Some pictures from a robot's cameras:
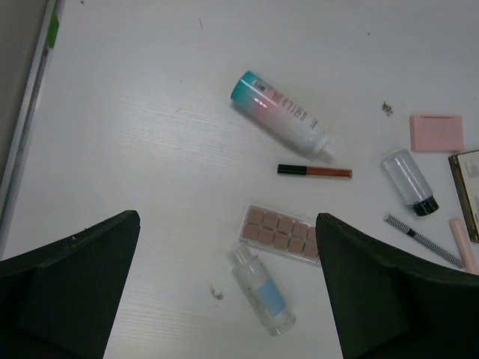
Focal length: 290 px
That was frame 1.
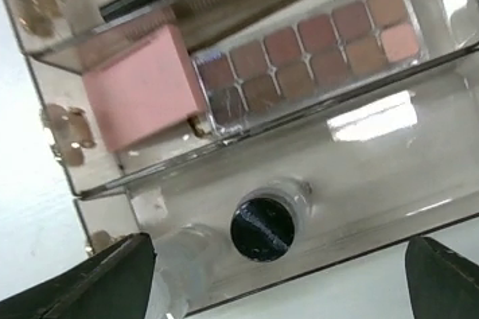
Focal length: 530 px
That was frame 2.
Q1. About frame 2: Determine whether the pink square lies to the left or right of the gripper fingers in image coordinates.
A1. Left.

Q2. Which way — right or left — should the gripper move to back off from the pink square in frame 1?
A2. Left.

